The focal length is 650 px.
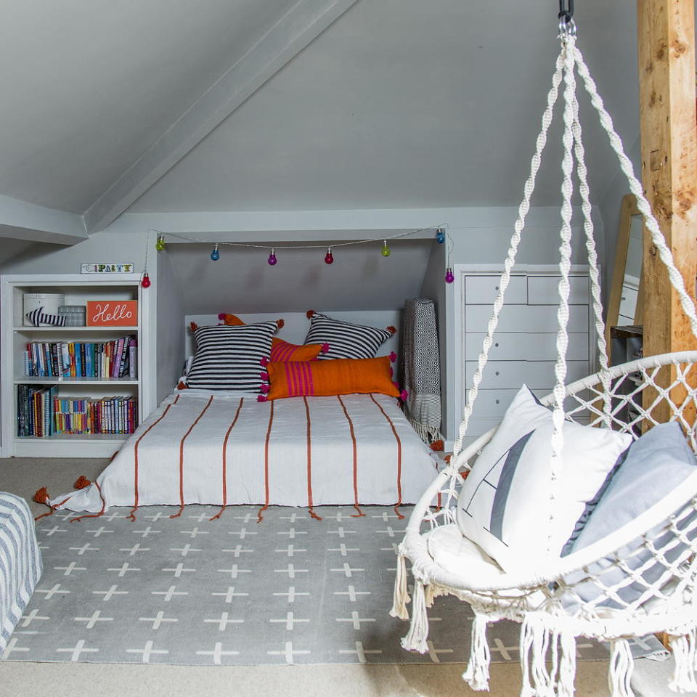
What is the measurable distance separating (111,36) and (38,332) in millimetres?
2665

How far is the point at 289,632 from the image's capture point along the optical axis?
1.98 m

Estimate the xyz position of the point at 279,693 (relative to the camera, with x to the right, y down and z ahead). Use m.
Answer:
(-0.18, 0.91, 1.70)

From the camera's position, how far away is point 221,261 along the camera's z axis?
4.34 m

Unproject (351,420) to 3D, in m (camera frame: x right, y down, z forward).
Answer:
(0.02, 0.38, 3.42)

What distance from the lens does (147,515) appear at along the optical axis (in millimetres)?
2939

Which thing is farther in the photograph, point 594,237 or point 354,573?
point 594,237

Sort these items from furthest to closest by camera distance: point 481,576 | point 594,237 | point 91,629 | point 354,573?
point 594,237 > point 354,573 > point 91,629 > point 481,576

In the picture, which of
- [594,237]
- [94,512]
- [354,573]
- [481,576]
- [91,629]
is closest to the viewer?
[481,576]

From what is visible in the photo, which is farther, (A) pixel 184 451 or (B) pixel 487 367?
(B) pixel 487 367

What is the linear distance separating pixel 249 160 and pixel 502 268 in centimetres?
162

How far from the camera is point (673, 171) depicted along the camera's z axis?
6.21 ft

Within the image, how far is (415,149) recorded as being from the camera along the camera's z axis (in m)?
3.41

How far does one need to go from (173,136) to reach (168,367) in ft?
5.48

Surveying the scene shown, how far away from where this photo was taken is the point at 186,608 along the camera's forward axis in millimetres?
2129

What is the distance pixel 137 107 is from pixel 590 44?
78.1 inches

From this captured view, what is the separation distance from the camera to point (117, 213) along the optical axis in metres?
3.73

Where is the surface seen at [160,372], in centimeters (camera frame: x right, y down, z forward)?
(-120, 15, 411)

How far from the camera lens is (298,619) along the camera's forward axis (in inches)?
81.0

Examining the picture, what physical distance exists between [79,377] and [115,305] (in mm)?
528

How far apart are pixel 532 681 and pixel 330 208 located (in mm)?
2850

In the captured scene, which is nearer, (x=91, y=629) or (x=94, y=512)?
(x=91, y=629)

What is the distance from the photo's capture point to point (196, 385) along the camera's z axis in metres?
4.31
